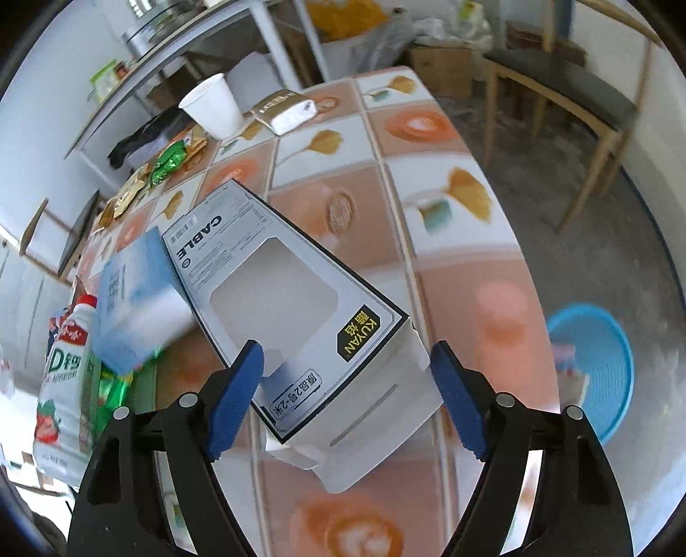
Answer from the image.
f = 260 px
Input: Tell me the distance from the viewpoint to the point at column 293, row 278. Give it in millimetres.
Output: around 125 millimetres
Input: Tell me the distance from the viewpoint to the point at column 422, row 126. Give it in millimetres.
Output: around 204 millimetres
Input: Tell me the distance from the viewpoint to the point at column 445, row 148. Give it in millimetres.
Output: around 186 millimetres
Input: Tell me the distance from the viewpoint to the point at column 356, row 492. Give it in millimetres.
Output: around 97 millimetres
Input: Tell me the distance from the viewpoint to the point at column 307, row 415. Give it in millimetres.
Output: around 91 millimetres
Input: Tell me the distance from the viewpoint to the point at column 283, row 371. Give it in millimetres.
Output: around 103 millimetres
